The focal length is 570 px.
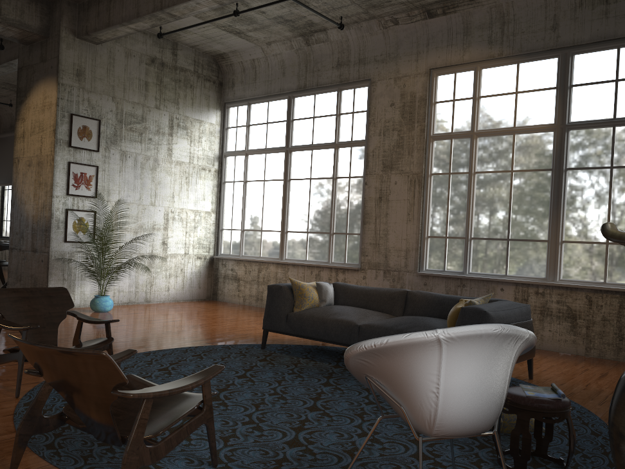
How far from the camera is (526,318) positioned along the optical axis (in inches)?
236

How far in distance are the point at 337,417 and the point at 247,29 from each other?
27.3 ft

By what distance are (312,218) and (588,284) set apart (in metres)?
5.01

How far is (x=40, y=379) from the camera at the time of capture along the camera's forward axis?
16.7 ft

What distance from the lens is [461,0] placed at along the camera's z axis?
897cm

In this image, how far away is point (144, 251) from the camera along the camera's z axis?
11129 mm

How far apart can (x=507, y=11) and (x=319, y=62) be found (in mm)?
3591

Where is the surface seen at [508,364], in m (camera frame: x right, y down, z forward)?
(0.91, 0.60, 2.63)

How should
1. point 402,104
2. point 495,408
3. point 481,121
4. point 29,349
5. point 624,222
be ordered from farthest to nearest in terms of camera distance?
point 402,104 → point 481,121 → point 624,222 → point 29,349 → point 495,408

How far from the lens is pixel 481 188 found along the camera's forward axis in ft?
29.3

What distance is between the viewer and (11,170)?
18675 millimetres

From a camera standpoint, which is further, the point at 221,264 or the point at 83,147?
the point at 221,264

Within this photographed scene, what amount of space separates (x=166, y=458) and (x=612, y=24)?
25.9ft

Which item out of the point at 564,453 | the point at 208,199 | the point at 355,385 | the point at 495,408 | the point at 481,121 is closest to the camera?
the point at 495,408

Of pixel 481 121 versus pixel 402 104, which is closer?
pixel 481 121

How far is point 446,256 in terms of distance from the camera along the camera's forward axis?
925 cm

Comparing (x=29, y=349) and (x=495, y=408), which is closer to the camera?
(x=495, y=408)

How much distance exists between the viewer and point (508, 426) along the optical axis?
4185mm

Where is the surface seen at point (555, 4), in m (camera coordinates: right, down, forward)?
(3.50, -3.31, 8.31)

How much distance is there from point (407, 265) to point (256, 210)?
3777 mm

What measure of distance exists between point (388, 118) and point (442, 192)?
5.47ft

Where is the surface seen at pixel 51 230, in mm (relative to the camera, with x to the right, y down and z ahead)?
(-4423, -64, 9669)

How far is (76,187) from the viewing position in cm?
998
